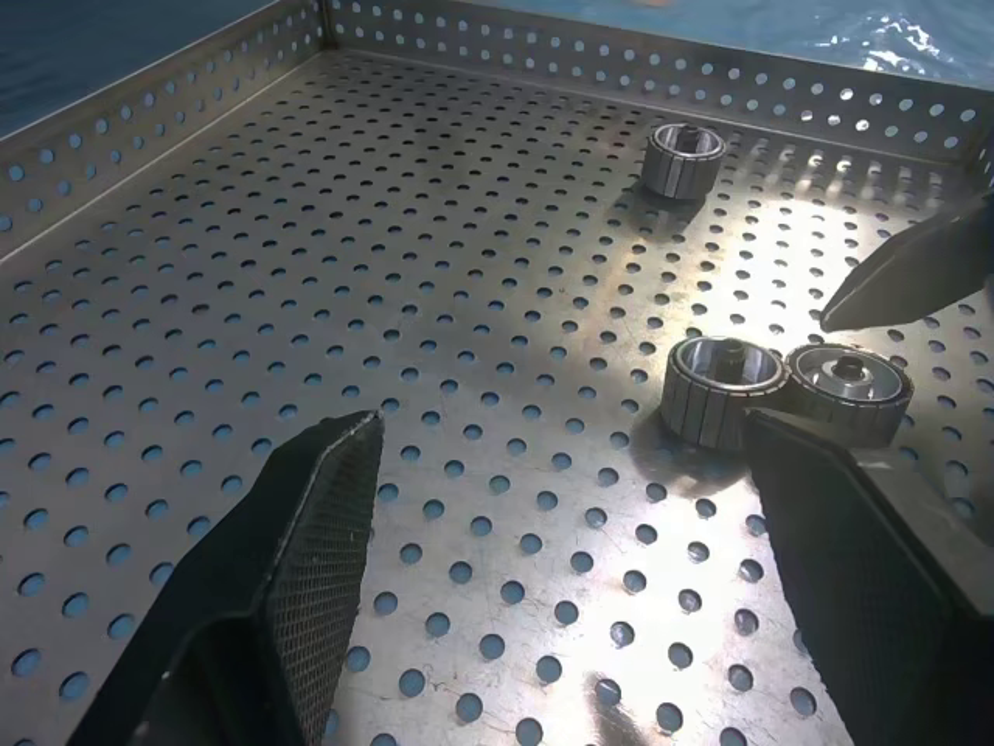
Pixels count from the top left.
Looking at this photo, what's the depth of the single roller?
Answer: approx. 0.276 m
Is the breadth of the single roller smaller than 0.06 m?
Answer: yes
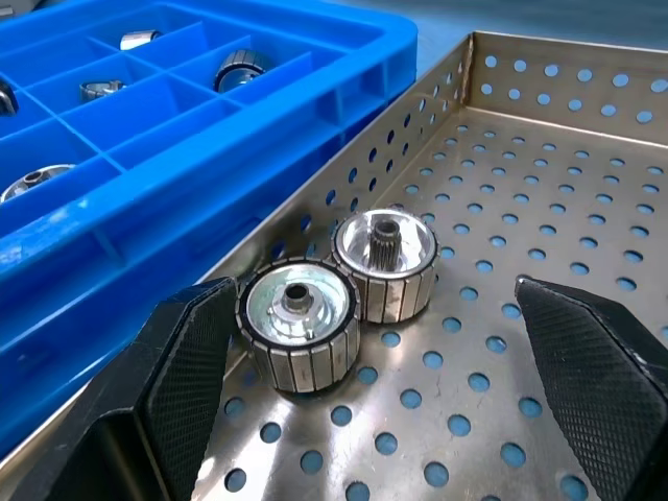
Looking at this photo, what's the depth of the metal rollers?
Answer: approx. 0.119 m
Is the breadth of the metal rollers smaller than 0.02 m?
Answer: no
